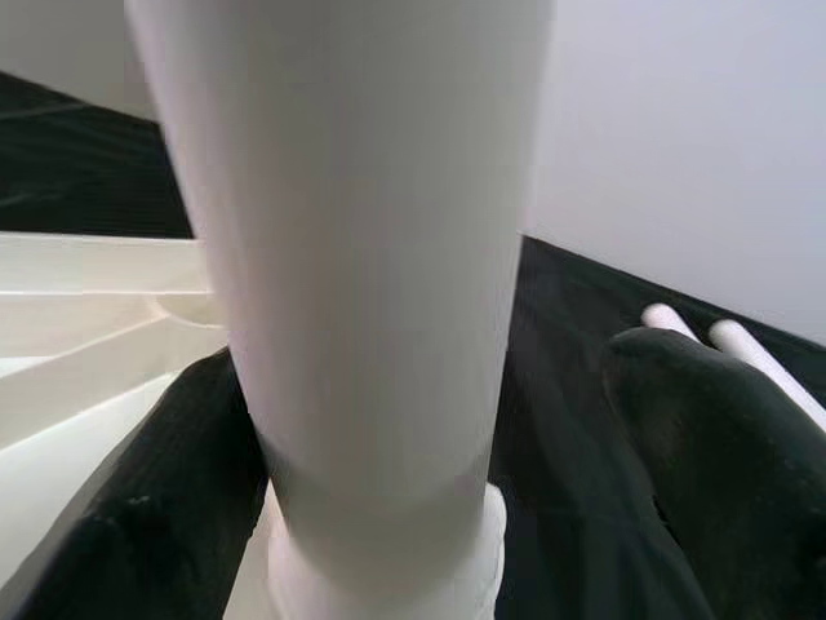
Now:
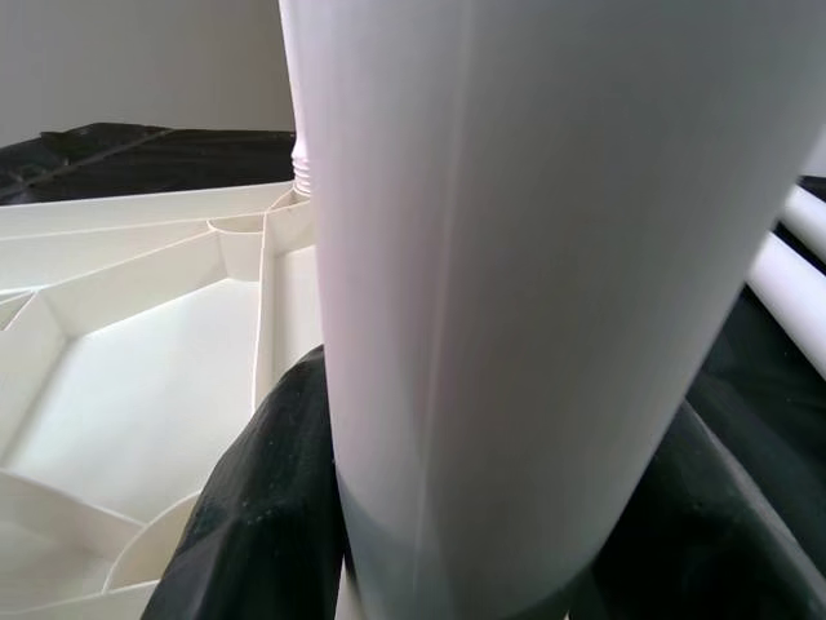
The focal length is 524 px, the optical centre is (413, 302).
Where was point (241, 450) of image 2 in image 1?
on the gripper
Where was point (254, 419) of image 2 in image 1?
on the gripper
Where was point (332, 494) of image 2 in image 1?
on the gripper
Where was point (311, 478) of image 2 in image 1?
on the gripper
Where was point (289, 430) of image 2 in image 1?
on the gripper
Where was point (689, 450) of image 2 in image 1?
on the gripper
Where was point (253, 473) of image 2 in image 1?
on the gripper
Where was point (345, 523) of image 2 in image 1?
on the gripper
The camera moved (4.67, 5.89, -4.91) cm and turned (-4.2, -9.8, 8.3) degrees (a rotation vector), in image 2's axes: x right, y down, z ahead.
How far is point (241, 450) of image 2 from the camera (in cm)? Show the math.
Same point in image 1: it moves with the camera, so can't triangulate
Depth ≈ 6.3 cm
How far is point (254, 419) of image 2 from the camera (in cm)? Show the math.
Same point in image 1: it moves with the camera, so can't triangulate
Depth ≈ 6.9 cm
